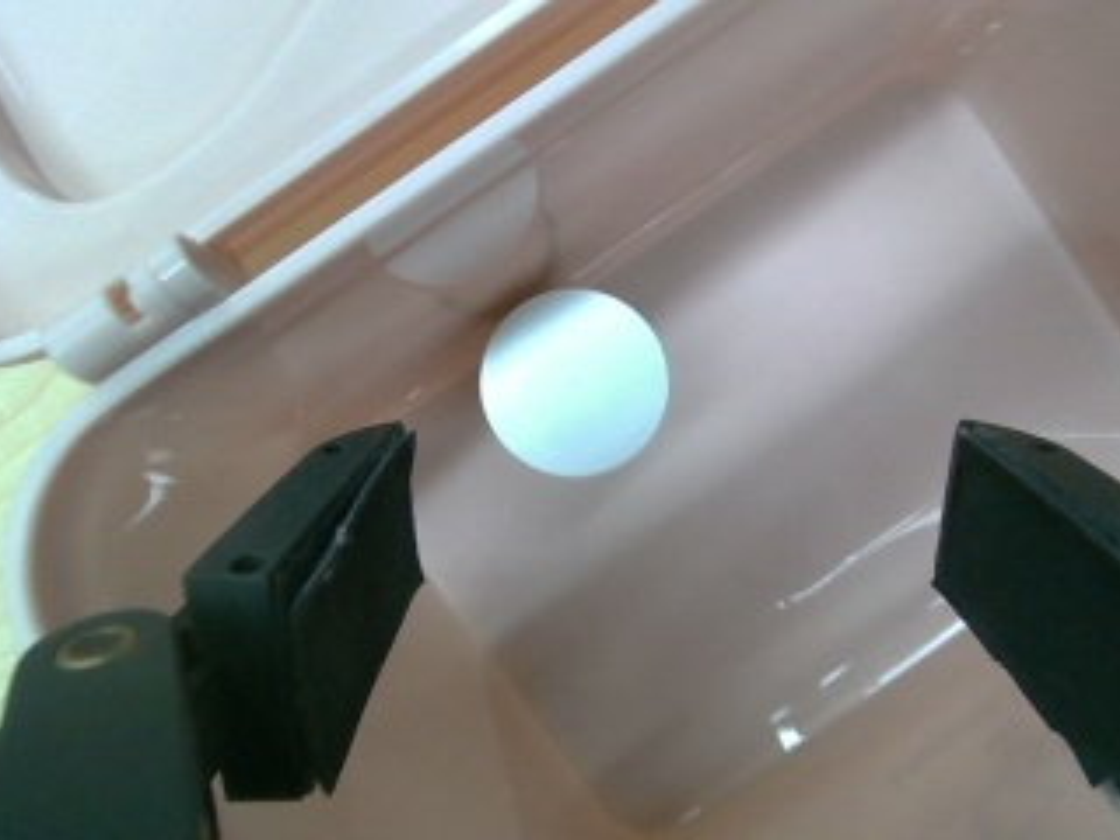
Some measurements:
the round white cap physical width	3.9 centimetres.
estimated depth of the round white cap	16.1 centimetres.
